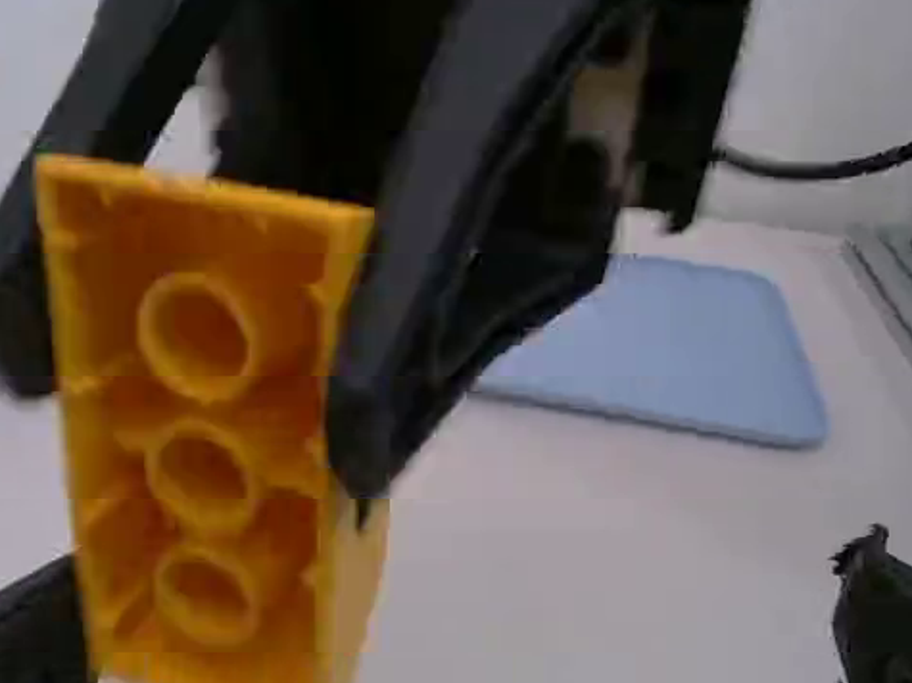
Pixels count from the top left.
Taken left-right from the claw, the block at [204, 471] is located 3.1 centimeters to the left.
